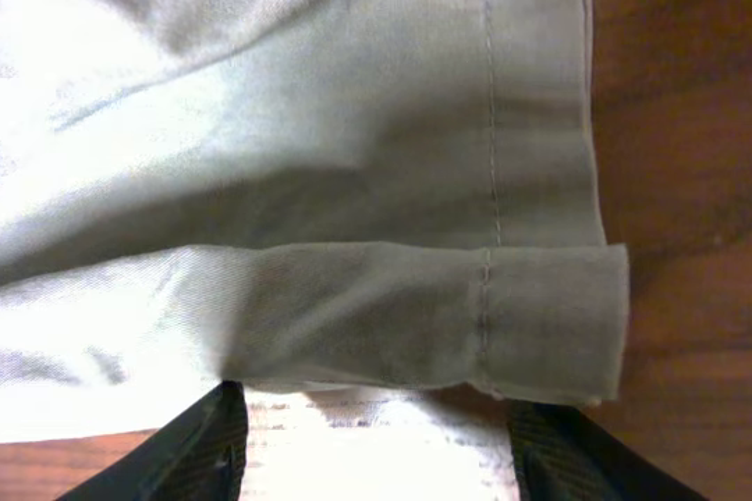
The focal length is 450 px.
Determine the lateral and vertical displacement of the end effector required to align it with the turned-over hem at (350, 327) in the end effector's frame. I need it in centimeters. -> left by 0.5 / up by 1.5
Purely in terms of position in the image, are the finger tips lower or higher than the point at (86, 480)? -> higher
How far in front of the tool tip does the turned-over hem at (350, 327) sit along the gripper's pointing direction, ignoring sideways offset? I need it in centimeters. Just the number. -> 0.9
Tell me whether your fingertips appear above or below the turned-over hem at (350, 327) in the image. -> below
